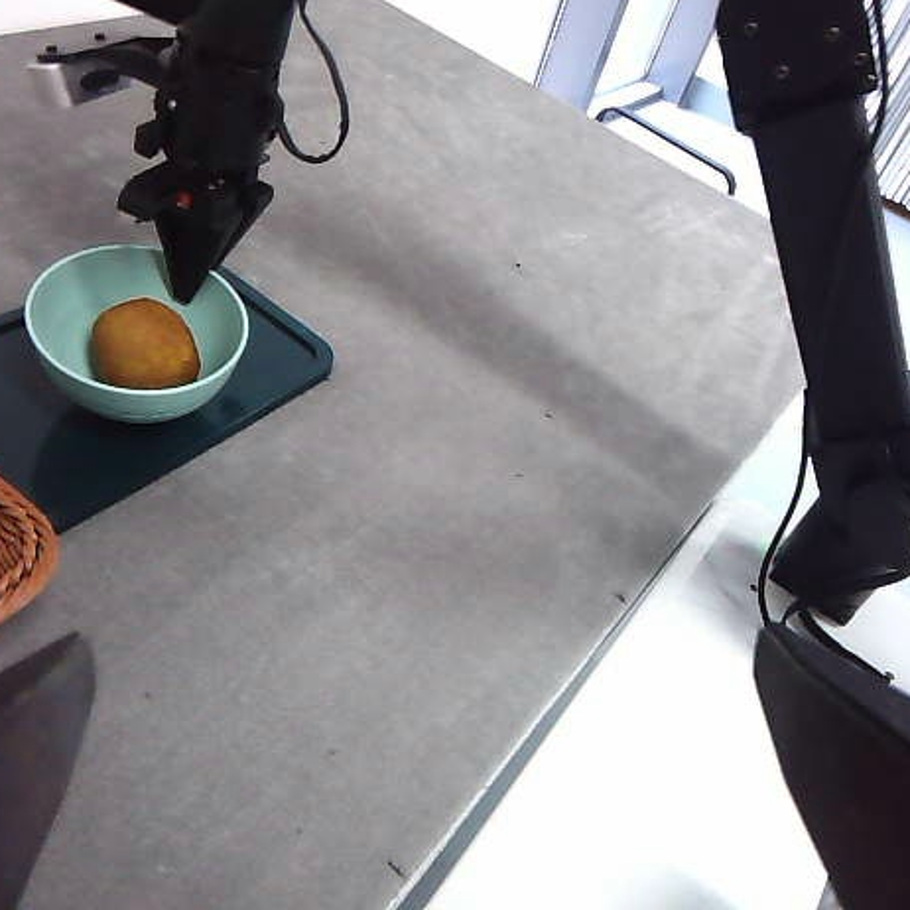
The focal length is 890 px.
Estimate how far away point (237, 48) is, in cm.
46.7
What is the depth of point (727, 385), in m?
0.754
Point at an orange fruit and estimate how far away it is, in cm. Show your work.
Location: (144, 345)
Edges: (91, 343), (195, 343)
Size in pixels = 195 - 91 = 104 px
True size ~ 6.0 cm
Distance = focal length * true size / size in pixels = 890 * 6.0 / 104 = 51.3 cm
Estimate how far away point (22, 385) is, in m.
0.547
